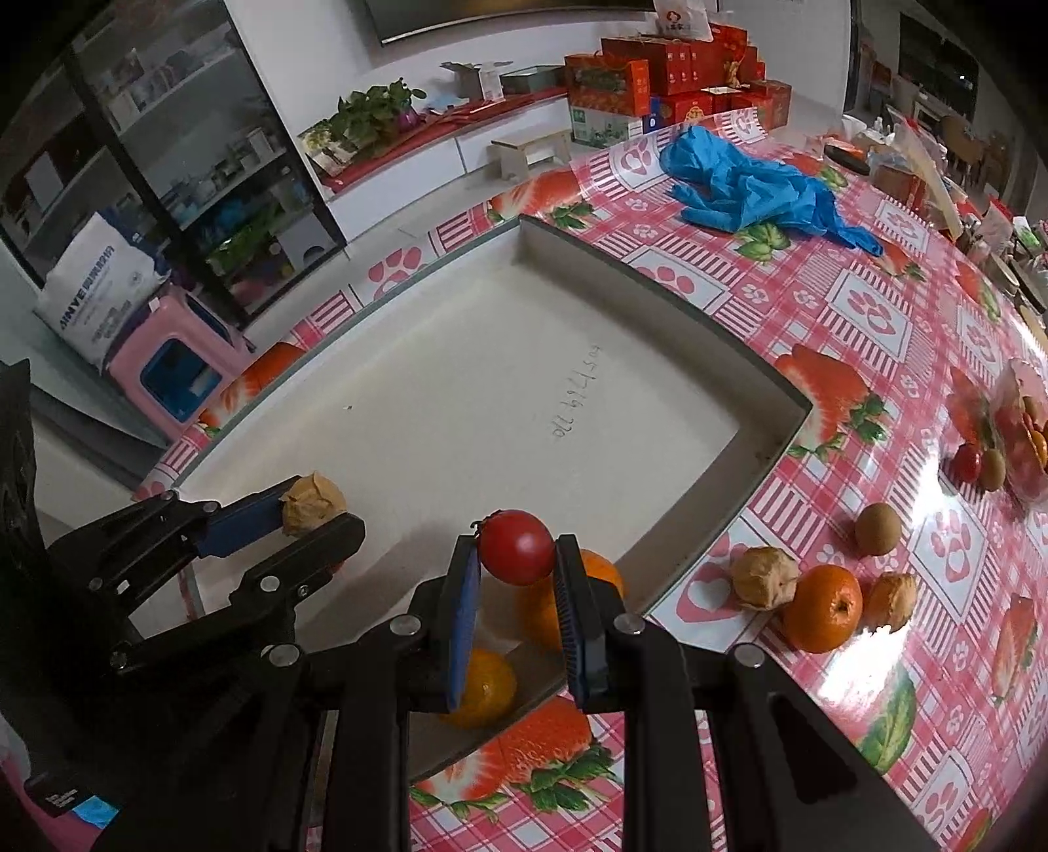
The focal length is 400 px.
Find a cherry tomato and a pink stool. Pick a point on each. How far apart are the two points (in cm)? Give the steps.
Cherry tomato: pixel (515, 542), depth ≈ 10.8 cm
Pink stool: pixel (176, 356), depth ≈ 82.6 cm
Gap across the image ≈ 100.3 cm
Depth gap = 82.6 - 10.8 = 71.8 cm
Straight-line distance = sqrt(gap across the image^2 + depth gap^2) = sqrt(100.3^2 + 71.8^2) = 123.4 cm
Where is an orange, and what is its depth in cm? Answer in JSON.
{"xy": [824, 613], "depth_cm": 11.1}
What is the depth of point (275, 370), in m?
0.220
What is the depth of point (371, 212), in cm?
122.7
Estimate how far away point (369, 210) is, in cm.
121.2
